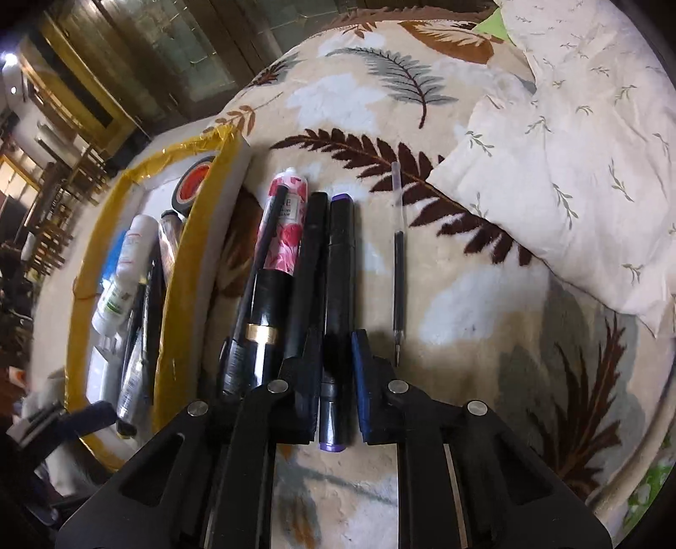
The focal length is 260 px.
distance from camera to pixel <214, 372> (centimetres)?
Close to 14.7cm.
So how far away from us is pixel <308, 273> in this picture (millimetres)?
I'd say 139mm.
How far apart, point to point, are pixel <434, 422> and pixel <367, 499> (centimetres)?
Somewhere around 8.2cm.
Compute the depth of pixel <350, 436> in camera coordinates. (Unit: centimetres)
Estimated at 11.2cm.
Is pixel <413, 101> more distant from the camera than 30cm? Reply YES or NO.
NO
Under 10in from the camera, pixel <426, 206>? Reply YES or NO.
YES
